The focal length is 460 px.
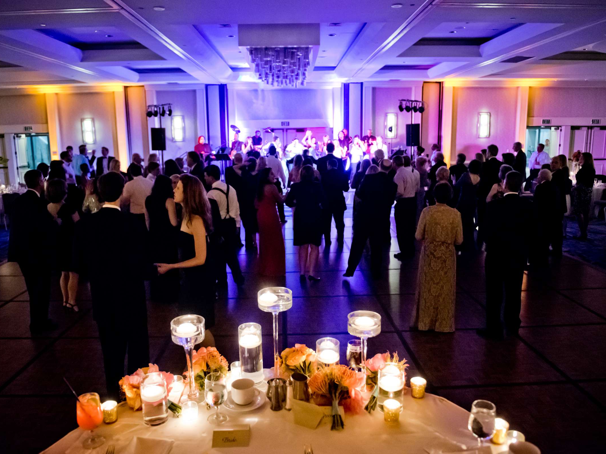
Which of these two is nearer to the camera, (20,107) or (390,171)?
(390,171)

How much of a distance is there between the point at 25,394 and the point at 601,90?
17.9m

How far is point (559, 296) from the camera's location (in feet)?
17.1

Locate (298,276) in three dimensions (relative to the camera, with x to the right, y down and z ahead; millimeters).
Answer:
(-64, 650, 6035)

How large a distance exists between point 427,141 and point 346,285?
1121 centimetres

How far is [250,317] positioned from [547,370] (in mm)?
2651

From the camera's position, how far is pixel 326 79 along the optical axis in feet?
47.9

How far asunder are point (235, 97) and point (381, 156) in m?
9.96

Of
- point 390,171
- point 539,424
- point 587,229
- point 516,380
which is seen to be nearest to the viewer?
point 539,424

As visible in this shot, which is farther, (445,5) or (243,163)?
(243,163)

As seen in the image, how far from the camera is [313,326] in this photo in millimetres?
4447

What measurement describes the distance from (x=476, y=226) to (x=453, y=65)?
5.12 metres

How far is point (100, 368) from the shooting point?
3.68 metres

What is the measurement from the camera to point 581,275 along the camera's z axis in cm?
599

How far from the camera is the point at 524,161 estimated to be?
358 inches

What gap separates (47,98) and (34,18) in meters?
10.2

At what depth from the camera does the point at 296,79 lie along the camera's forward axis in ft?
37.0

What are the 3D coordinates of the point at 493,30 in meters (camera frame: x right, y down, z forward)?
(3.79, -3.91, 9.18)

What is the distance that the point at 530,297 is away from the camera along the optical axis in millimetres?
5230

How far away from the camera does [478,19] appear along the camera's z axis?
6.81 m

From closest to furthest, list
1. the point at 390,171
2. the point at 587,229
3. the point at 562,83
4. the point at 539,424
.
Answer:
the point at 539,424
the point at 390,171
the point at 587,229
the point at 562,83

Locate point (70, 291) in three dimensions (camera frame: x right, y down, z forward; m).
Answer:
(-2.52, 0.70, 4.94)

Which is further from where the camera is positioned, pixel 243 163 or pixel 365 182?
pixel 243 163
